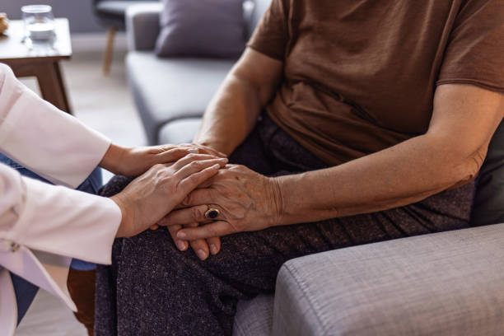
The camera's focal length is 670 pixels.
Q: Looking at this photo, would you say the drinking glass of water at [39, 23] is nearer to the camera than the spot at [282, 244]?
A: Nope
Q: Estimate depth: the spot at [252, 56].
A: Roughly 5.1 ft
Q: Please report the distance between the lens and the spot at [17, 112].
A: Roughly 3.9 ft
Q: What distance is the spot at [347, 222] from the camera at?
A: Roughly 4.1 ft
